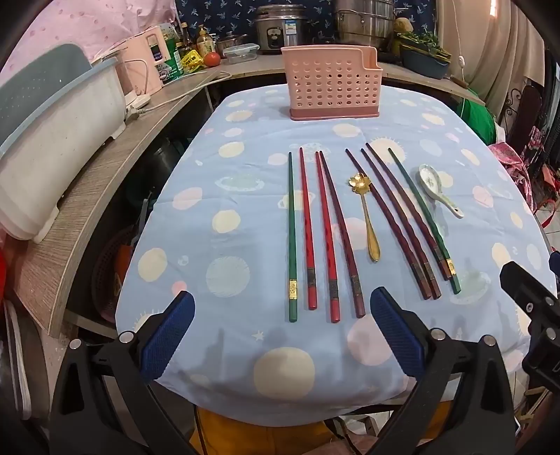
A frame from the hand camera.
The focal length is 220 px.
closest between the spot at pixel (337,70) and the spot at pixel (269,309)	spot at pixel (269,309)
the spot at pixel (269,309) → the spot at pixel (225,251) length (millimetres)	81
front-most of the spot at pixel (225,251), the spot at pixel (233,207)	spot at pixel (225,251)
viewer distance to the spot at pixel (253,330) (millimetres)	175
the spot at pixel (208,128)-the spot at pixel (235,346) closer to camera	spot at pixel (235,346)
direct distance the spot at pixel (233,207)–the spot at pixel (208,128) (millimetres)	253
